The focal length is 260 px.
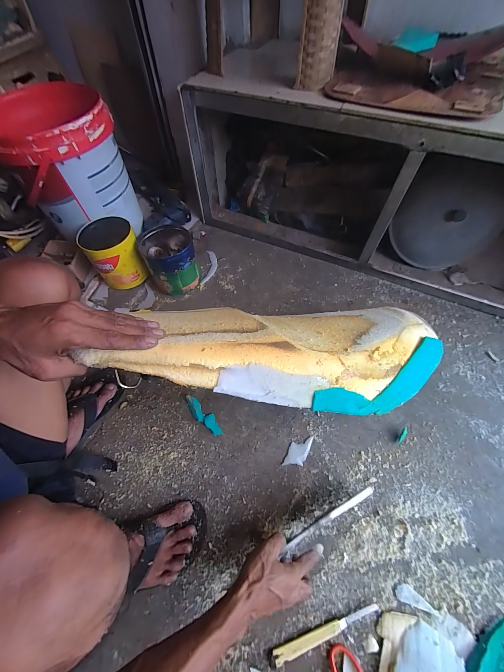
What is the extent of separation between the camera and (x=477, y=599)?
46.8 centimetres

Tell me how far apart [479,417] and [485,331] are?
26.6 centimetres

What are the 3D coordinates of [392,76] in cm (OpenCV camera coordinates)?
(30.2, -56.3, 58.0)

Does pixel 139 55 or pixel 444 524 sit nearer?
pixel 444 524

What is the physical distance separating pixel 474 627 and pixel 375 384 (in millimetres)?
467

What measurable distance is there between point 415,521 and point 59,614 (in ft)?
2.030

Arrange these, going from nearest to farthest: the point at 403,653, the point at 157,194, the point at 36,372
the point at 36,372 → the point at 403,653 → the point at 157,194

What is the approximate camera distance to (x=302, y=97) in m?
0.591

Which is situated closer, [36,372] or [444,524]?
[36,372]

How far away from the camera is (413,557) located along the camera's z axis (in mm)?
498

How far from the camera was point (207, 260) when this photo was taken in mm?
893

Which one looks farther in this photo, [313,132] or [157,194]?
[157,194]

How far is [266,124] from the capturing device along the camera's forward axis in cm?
79.2

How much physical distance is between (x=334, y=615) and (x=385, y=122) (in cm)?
95.1

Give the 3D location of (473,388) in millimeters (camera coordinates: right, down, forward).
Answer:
(555, 134, 666)

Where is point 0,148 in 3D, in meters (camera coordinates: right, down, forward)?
(-0.556, -0.412, 0.554)

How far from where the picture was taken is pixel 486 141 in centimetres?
50.8

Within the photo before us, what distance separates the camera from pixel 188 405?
0.639 metres

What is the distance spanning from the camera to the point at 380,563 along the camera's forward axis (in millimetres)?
493

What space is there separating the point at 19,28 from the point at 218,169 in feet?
2.377

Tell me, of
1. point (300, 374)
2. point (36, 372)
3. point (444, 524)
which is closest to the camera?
point (36, 372)

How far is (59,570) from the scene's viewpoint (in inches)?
6.37

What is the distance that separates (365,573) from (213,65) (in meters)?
1.202
